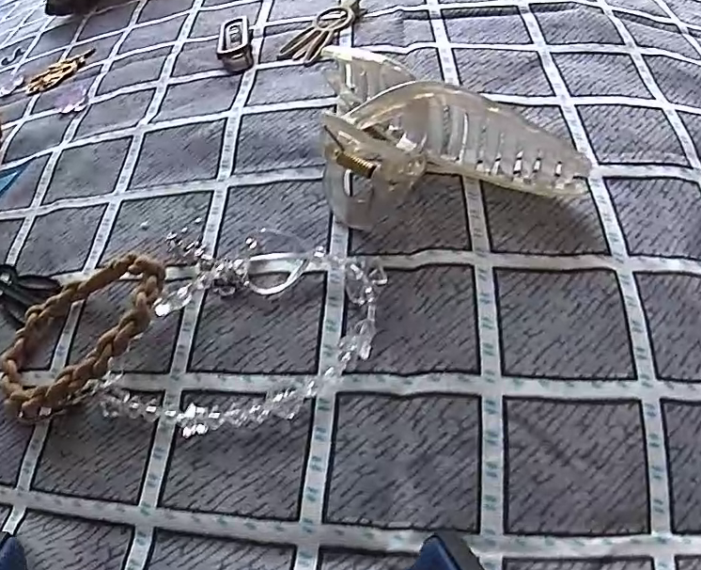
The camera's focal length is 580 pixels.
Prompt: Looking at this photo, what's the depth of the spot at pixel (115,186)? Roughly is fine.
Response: Around 0.21 metres.

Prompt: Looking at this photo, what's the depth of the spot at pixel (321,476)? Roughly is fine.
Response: Around 0.13 metres.

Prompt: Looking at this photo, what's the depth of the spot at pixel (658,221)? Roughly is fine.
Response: Around 0.17 metres.

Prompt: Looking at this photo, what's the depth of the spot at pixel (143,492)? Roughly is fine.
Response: Around 0.13 metres.

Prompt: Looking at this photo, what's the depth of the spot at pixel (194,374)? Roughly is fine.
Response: Around 0.15 metres.

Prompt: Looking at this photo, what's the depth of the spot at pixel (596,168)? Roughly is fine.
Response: Around 0.18 metres.

